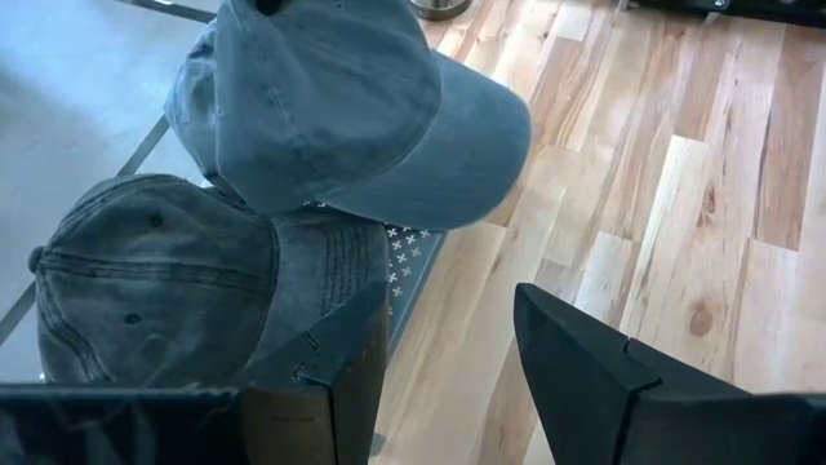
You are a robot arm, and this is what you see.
<question>To end up at the blue-grey cap located at (325,114), should the dark grey cap located at (185,283) be nudged left or right?
1: left 2: right</question>
<answer>2</answer>
<question>To get to the blue-grey cap located at (325,114), does the dark grey cap located at (185,283) need to travel up or down in the frame?
1: up 2: down</question>
<answer>1</answer>
<question>Say the robot moves its gripper 5 centimetres forward in the direction it's pointing. Would the fingertips end up past where they'd be level with the dark grey cap located at (185,283)?
1: No 2: Yes</question>
<answer>1</answer>
